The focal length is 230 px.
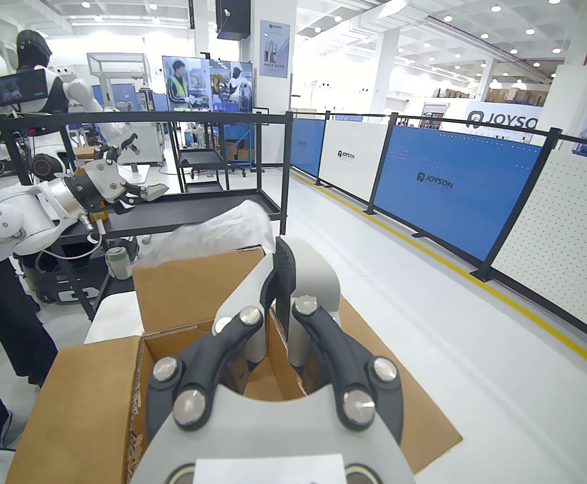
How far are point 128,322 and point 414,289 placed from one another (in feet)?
5.694

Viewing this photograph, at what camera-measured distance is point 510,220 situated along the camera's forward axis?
1707 millimetres

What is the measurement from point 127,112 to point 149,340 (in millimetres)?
589

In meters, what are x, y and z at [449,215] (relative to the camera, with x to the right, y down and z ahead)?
(1.452, -0.236, 2.143)

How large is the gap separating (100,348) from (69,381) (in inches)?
2.18

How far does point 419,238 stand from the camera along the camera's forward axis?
2.385 m

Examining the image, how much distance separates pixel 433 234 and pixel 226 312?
263.4 cm

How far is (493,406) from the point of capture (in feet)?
3.294

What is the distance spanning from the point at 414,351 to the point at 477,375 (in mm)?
318

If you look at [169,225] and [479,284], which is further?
[479,284]

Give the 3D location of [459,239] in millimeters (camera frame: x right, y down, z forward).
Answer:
(1510, -12, 2087)

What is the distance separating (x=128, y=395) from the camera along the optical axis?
0.912 feet

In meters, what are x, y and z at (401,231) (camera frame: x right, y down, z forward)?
(1.165, -0.088, 2.500)

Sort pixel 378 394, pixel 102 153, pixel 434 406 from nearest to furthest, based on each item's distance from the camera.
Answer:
1. pixel 378 394
2. pixel 434 406
3. pixel 102 153

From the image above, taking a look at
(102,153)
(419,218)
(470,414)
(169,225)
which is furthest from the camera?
(419,218)

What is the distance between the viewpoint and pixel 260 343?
83mm

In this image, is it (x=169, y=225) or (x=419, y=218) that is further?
(x=419, y=218)

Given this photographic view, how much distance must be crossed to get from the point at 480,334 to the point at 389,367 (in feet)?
5.835

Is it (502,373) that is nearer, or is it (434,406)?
(434,406)

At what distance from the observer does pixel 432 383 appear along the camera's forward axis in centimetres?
109.3

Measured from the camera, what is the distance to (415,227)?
2.476 m

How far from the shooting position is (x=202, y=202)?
91.1 cm

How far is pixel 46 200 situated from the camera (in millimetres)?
335
